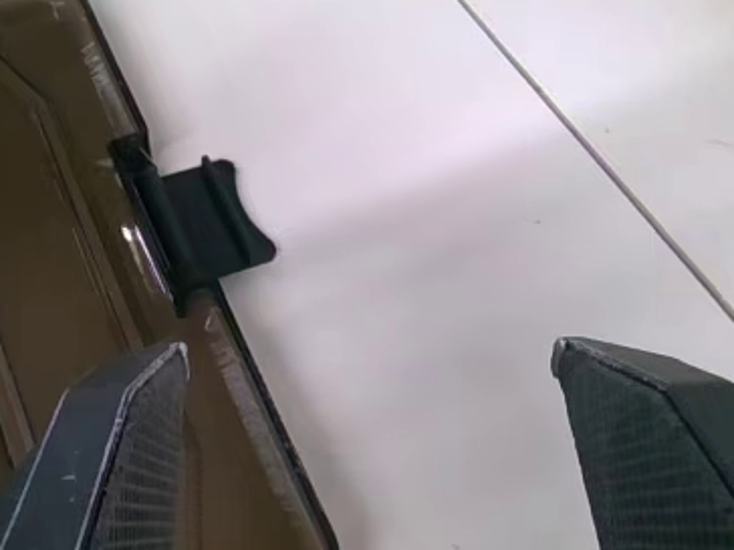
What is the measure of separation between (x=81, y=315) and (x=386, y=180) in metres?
0.09

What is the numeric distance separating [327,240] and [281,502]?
75mm

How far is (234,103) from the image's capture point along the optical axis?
236 mm

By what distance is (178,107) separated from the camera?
23.2 cm

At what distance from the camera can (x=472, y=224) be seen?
0.23 metres

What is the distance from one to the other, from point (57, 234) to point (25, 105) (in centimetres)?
4.5

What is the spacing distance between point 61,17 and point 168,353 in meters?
0.18

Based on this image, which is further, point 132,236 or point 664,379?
point 132,236

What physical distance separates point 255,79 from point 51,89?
6.0 cm

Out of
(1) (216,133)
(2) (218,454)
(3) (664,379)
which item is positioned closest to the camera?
(3) (664,379)

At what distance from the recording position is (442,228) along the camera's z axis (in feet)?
0.74

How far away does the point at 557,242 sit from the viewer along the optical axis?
0.23m

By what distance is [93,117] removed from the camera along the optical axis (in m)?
0.22

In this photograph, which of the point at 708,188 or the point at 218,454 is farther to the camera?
the point at 708,188

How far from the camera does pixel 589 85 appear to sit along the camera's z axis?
26.3 cm

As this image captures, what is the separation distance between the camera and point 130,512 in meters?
0.07

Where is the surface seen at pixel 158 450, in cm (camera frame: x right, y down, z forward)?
(-2.2, 1.9, 8.2)

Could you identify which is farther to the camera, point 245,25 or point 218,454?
point 245,25

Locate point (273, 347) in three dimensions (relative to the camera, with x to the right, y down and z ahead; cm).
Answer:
(-2.4, 1.8, 19.8)

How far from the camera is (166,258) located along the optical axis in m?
0.20

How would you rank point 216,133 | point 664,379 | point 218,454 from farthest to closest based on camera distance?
1. point 216,133
2. point 218,454
3. point 664,379

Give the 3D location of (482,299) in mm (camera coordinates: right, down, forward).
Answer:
(30, 7, 215)

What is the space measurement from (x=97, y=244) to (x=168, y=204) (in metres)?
0.02
